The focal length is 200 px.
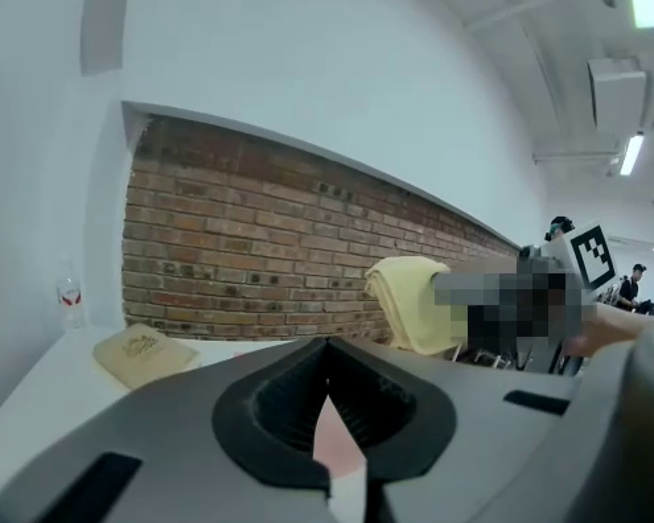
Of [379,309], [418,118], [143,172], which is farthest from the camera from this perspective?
[379,309]

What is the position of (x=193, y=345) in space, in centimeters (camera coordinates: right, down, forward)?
(-38.1, 25.0, 49.7)

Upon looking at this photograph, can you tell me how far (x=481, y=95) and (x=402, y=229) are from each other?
138.5 cm

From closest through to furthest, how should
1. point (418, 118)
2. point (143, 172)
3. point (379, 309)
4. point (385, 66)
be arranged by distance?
point (143, 172) → point (385, 66) → point (418, 118) → point (379, 309)

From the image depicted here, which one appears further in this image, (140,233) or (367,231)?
(367,231)

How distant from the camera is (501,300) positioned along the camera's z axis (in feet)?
0.483

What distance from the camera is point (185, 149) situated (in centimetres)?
53.4

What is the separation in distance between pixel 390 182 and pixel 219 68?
2.655ft

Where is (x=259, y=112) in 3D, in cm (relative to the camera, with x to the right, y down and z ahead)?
(-20.3, -44.4, 48.7)

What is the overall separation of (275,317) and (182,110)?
0.823m

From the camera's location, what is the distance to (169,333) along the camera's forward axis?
0.651 metres

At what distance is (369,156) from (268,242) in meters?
0.516

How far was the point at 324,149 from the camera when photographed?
0.625 m

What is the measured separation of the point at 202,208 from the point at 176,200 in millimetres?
98

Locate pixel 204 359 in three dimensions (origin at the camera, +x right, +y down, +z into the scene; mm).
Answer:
(-323, 268, 459)

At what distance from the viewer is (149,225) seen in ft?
1.782

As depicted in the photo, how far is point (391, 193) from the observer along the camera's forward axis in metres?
0.970

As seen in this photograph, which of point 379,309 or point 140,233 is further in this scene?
point 379,309

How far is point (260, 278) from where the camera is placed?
77.1cm

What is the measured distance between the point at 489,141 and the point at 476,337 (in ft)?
5.960

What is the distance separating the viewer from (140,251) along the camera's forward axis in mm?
546

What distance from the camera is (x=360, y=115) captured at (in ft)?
2.096

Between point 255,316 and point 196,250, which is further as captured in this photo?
point 255,316
